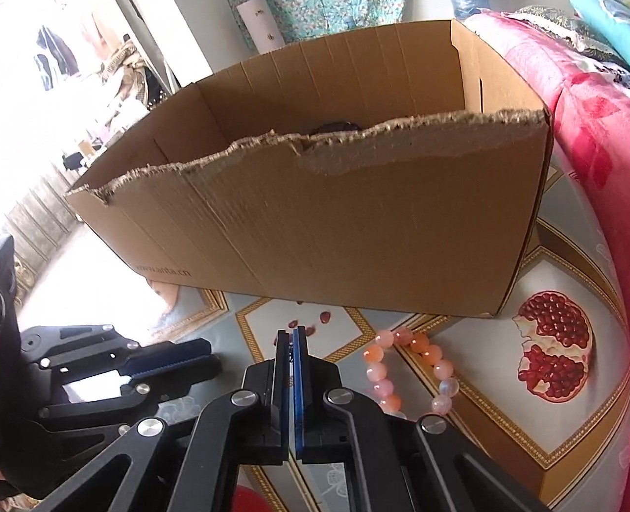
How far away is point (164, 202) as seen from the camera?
0.457 feet

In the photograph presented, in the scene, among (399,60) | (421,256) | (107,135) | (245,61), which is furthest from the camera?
(107,135)

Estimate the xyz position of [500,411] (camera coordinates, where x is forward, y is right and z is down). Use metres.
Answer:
(0.108, 0.089, 0.071)

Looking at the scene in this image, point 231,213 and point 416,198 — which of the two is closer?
point 416,198

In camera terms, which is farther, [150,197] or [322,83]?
[322,83]

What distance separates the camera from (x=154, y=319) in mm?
217

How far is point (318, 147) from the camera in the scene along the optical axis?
0.09 metres

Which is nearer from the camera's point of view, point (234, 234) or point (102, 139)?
point (234, 234)

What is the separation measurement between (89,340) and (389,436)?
18.5 cm

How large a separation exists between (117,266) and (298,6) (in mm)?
2075

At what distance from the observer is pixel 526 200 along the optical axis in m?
0.08

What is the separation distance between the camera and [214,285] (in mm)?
209

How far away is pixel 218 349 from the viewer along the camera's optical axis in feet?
0.59

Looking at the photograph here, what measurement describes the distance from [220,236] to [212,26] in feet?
6.58

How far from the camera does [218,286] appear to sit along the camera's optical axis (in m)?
0.21

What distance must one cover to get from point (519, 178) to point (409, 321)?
0.10m

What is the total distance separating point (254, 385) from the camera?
8.6 centimetres

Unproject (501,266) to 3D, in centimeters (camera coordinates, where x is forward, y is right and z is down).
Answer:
(10.9, 7.9, 0.4)

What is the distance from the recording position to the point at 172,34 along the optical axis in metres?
1.28

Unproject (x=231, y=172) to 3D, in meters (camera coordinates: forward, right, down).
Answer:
(0.111, -0.032, -0.033)

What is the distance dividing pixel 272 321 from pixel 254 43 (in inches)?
86.03

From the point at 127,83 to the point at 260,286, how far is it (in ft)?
6.98

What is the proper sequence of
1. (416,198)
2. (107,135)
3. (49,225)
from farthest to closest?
(49,225), (107,135), (416,198)
